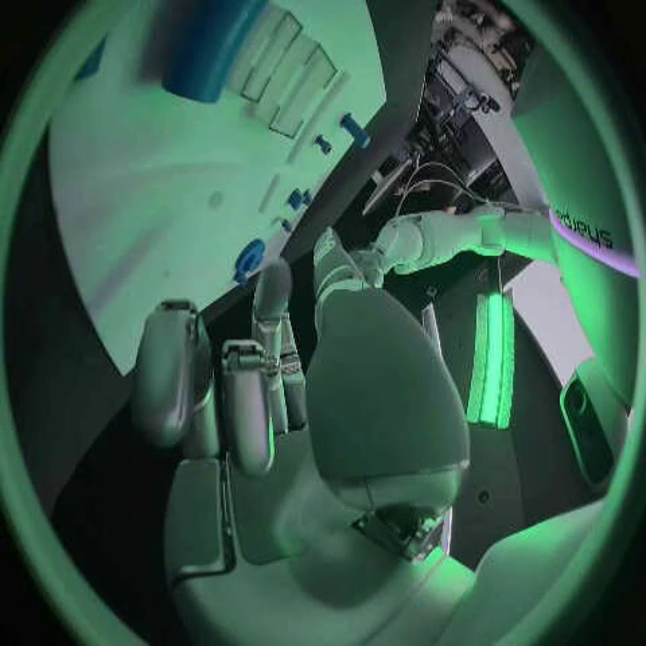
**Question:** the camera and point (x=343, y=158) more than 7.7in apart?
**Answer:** Yes

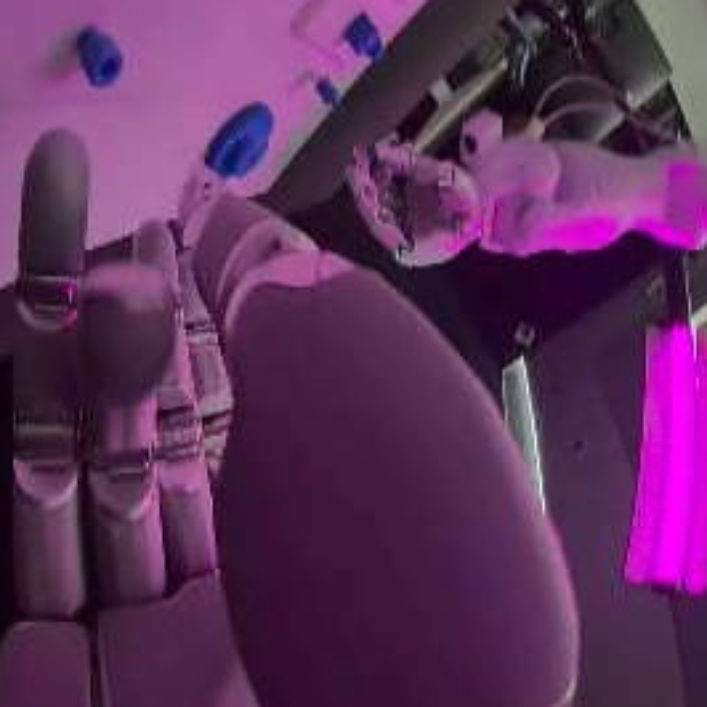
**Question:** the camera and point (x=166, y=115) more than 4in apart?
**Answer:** Yes

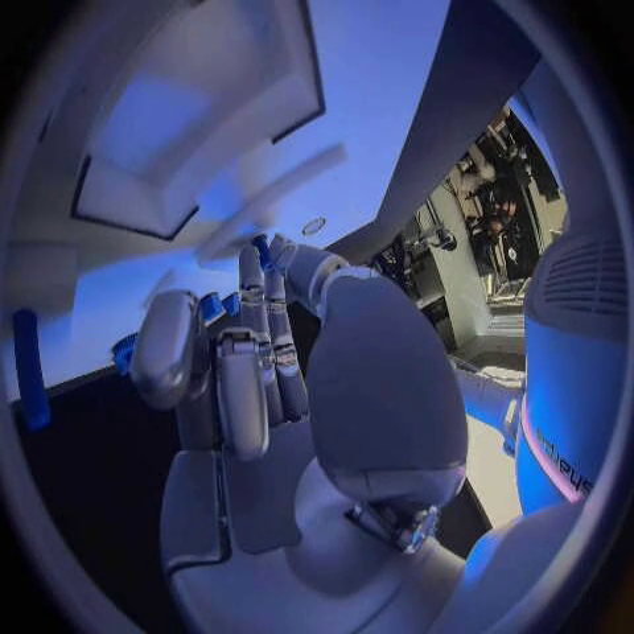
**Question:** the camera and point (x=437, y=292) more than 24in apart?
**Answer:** Yes

